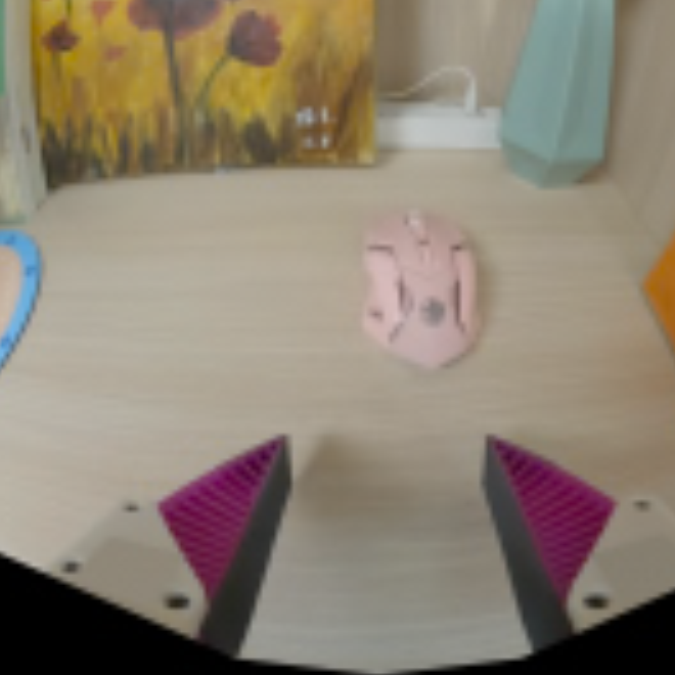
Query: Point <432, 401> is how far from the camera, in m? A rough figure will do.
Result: Approx. 0.23 m.
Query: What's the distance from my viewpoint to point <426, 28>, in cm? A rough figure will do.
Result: Approx. 35 cm.
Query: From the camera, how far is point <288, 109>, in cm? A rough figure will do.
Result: Approx. 33 cm.
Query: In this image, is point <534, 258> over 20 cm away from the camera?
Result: Yes.
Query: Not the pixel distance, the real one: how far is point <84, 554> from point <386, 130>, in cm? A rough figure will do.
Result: Approx. 39 cm.
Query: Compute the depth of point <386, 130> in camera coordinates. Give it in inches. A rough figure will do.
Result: Approx. 15 in.
